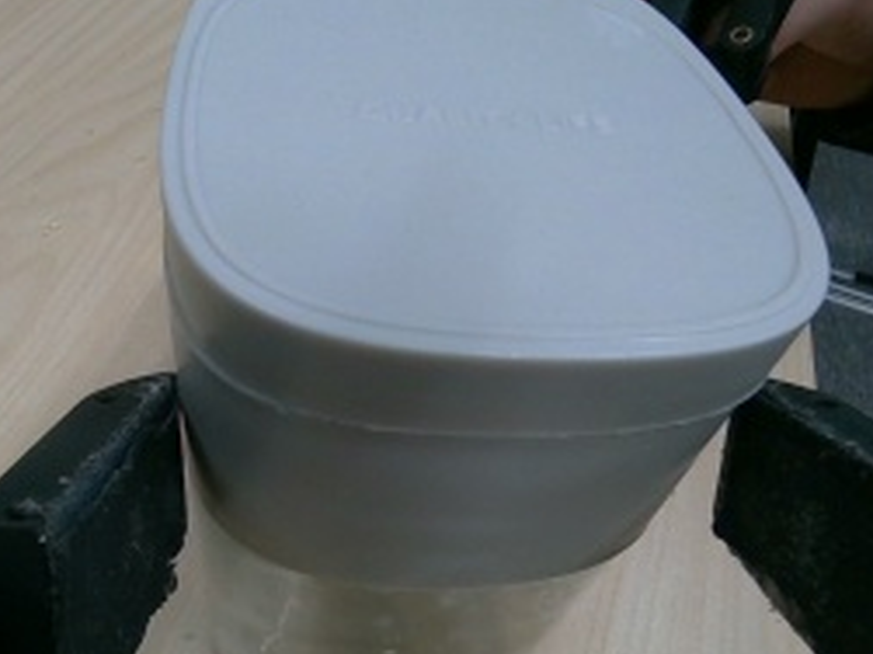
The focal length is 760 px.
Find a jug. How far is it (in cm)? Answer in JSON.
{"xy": [485, 304], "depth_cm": 7.6}
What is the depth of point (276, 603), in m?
0.101
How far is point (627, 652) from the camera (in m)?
0.170
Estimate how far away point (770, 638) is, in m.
0.177
